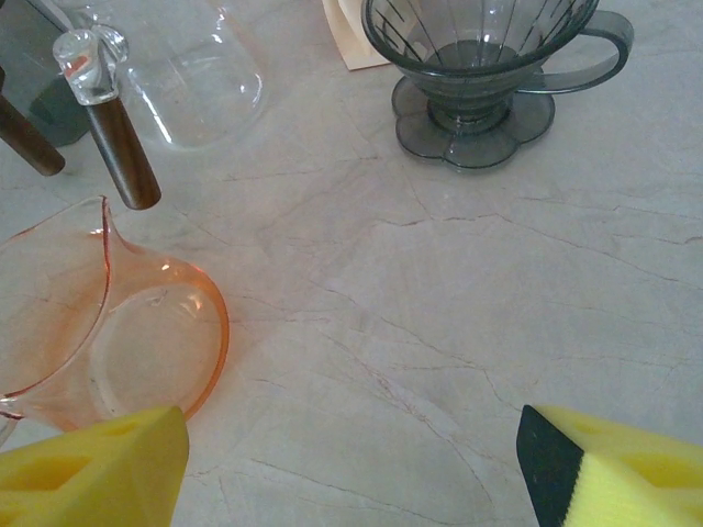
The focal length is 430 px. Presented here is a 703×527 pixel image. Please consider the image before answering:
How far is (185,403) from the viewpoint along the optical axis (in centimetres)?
23.2

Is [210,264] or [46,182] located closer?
[210,264]

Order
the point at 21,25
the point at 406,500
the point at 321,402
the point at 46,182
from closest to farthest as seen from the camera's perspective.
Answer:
the point at 406,500, the point at 321,402, the point at 21,25, the point at 46,182

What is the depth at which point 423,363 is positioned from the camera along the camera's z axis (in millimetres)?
214

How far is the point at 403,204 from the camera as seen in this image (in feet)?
0.835

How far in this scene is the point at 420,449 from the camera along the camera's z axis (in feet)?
0.651

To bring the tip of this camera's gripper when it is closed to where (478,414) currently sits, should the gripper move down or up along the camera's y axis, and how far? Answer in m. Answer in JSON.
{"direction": "down", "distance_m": 0.034}

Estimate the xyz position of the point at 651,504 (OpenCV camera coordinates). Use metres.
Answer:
(0.039, 0.031, 0.055)

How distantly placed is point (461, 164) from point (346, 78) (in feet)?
0.388

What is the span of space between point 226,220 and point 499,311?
0.174m

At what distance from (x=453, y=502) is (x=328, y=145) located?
0.216 m

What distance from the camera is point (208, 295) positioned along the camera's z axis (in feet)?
0.842

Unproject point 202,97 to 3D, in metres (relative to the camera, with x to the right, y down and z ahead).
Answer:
(-0.112, -0.130, 0.333)

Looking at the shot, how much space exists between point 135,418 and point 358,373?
0.147m

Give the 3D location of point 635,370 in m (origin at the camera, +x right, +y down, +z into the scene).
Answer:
(0.130, 0.048, 0.193)

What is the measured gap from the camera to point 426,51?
0.248m

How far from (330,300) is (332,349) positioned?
2.8 cm

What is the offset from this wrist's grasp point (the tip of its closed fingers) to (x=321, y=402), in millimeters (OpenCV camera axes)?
(-14, 34, 124)

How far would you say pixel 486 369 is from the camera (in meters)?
0.207

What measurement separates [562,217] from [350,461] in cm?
16.6

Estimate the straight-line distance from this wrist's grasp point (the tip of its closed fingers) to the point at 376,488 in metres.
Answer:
0.123

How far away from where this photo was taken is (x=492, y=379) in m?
0.204

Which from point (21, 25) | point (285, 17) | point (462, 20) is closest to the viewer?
point (462, 20)

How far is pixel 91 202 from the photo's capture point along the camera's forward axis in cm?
30.5

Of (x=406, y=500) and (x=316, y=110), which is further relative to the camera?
(x=316, y=110)

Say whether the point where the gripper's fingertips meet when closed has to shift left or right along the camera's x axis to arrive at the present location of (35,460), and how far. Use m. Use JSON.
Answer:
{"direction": "left", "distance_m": 0.052}
